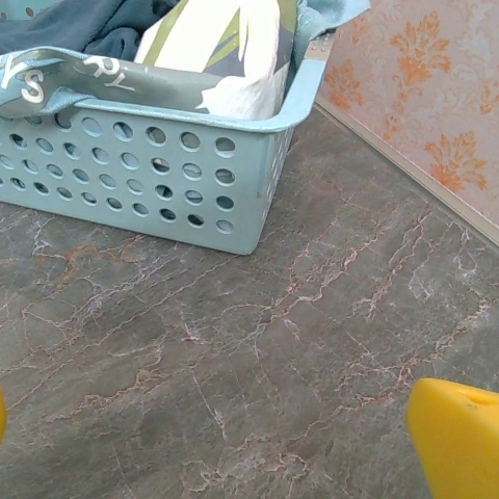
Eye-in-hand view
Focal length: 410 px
aligned with the basket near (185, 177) within 0.93 centimeters? Reply YES or NO.
NO

The basket — how far ahead of the fingertips along the approach axis? Round it.
11 centimeters

